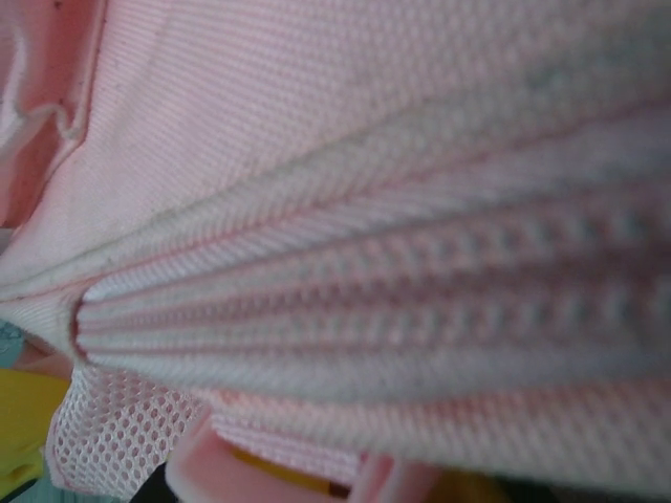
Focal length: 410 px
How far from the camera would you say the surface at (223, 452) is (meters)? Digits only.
0.064

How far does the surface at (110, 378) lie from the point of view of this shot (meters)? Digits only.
0.114

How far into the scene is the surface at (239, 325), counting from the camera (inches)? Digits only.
2.8

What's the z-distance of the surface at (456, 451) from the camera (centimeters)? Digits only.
5.6

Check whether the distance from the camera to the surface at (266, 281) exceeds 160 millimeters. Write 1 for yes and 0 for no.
0

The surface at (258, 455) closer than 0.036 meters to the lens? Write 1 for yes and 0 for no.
0

